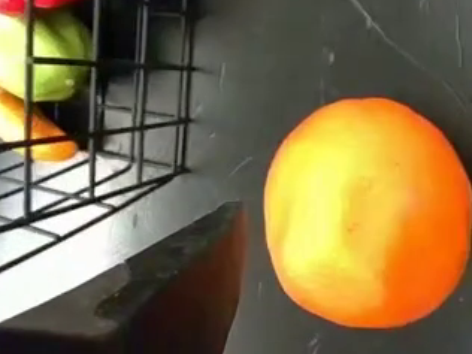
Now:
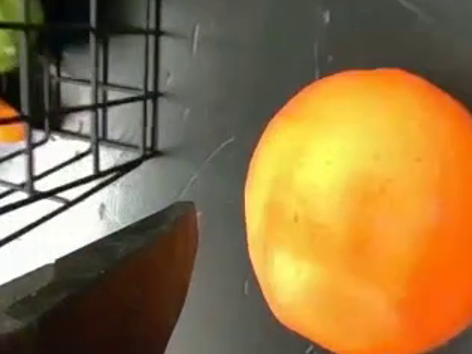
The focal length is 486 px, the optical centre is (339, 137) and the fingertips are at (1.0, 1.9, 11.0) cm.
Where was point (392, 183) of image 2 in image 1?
[377, 183]
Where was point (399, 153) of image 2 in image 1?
[383, 160]
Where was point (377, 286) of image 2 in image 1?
[364, 259]
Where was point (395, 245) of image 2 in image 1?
[380, 231]
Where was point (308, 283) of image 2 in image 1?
[312, 262]
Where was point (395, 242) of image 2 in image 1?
[380, 228]
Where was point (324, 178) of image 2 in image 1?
[325, 180]
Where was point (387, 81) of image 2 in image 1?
[375, 107]
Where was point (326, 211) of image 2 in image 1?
[326, 205]
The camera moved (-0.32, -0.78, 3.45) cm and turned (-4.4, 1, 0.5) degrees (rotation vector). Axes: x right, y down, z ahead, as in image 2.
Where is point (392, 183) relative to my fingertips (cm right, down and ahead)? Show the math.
In image 1: (377, 183)
Lens distortion: small
Corrected for the turn = (377, 183) rotated by (4.4, -1, -0.5) degrees = (369, 145)
Parallax in y = 145 - 183 = -38 px
Pixels from centre = 145 - 137 = 8 px
Depth = (focal length · move down - pixels from centre · move ahead) / parallax = (486 · (-0.78) - 8 · 3.45) / (-38) = (-379.08 - 27.6) / (-38) = -406.68 / (-38) = 10.7 cm
Right of the camera = (x - centre x) · depth / focal length = (392 - 339) · 10.7 / 486 = 1.2 cm
Down from the camera = (y - centre y) · depth / focal length = (183 - 137) · 10.7 / 486 = 1.0 cm
From the fingertips = (right, down, depth) - fingertips = (1.2, 1.0, 10.7) - (1.0, 1.9, 11.0) = (0.2, -0.9, -0.3) cm
Would the fingertips close on that exact spot? yes
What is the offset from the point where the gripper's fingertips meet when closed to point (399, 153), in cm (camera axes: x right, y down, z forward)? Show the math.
In image 1: (383, 160)
Lens distortion: small
Corrected for the turn = (383, 160) rotated by (4.4, -1, -0.5) degrees = (374, 122)
Parallax in y = 122 - 153 = -31 px
Pixels from centre = 122 - 137 = -15 px
Depth = (focal length · move down - pixels from centre · move ahead) / parallax = (486 · (-0.78) - (-15) · 3.45) / (-31) = (-379.08 - (-51.75)) / (-31) = -327.33 / (-31) = 10.6 cm
Right of the camera = (x - centre x) · depth / focal length = (399 - 339) · 10.6 / 486 = 1.3 cm
Down from the camera = (y - centre y) · depth / focal length = (153 - 137) · 10.6 / 486 = 0.3 cm
From the fingertips = (right, down, depth) - fingertips = (1.3, 0.3, 10.6) - (1.0, 1.9, 11.0) = (0.3, -1.6, -0.4) cm
Would the fingertips close on that exact spot? maybe
